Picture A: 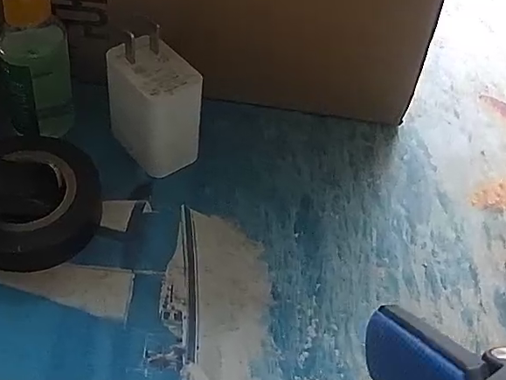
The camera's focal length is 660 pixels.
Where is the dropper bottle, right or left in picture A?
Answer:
Left
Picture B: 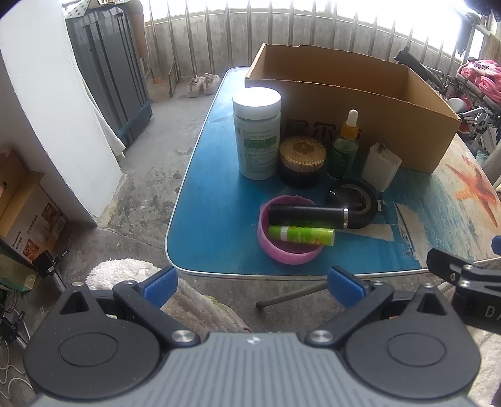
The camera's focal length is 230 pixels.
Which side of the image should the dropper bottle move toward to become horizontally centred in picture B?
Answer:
Left
